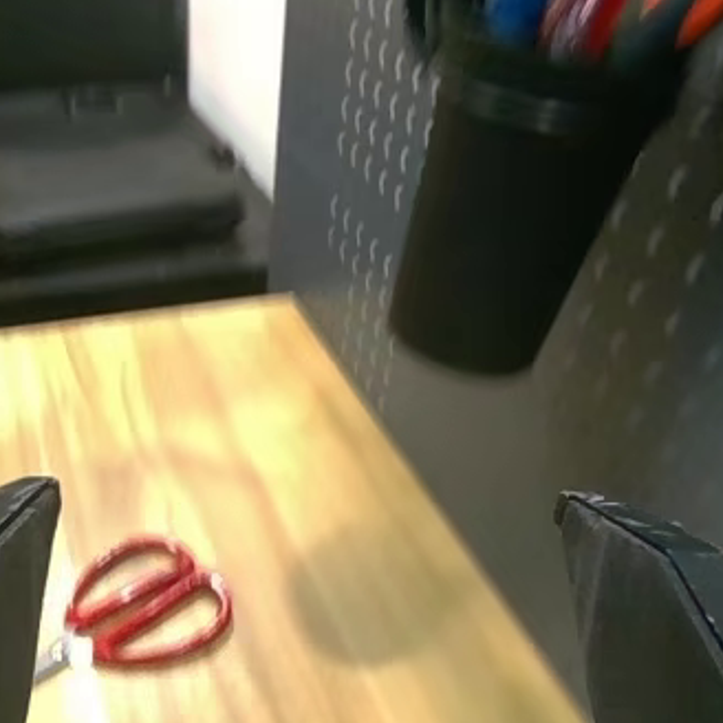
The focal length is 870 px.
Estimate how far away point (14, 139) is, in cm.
129.9
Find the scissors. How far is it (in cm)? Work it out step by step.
Location: (106, 622)
Opposite edges: (67, 612), (228, 591)
Apparent size = √((228 − 67)² + (612 − 591)²) = 162 px
Actual size ≈ 9.2 cm
Distance from the camera = focal length × actual size / apparent size = 870 × 9.2 / 162 = 49.4 cm
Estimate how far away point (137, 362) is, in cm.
68.8
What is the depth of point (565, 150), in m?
0.269
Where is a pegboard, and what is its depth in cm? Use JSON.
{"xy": [715, 380], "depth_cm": 33.0}
